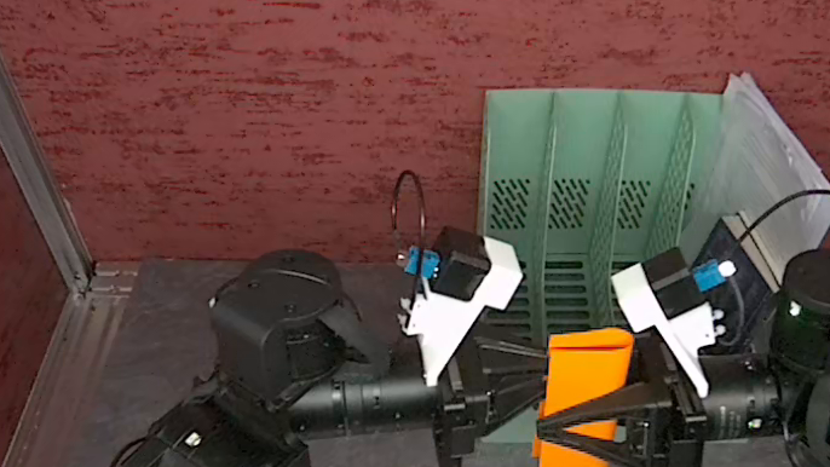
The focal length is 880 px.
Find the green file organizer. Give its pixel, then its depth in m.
(593, 183), 1.148 m
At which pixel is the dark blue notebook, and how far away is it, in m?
(720, 248), 1.041 m
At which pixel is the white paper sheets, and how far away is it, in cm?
(767, 179), 98.5 cm
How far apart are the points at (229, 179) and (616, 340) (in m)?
0.754
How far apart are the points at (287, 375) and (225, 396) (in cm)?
5.2
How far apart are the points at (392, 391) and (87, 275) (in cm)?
88.3
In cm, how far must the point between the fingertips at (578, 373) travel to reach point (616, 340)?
3.6
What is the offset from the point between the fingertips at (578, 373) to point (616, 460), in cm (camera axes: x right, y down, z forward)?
2.5, 5.8, 0.3
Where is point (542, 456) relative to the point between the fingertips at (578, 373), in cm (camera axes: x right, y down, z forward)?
-2.2, 5.8, 2.3
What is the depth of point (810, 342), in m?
0.527
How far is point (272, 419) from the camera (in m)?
0.499
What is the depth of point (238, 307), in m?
0.471
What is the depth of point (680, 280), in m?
0.515
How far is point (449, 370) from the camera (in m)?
0.529
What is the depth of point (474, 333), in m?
0.553
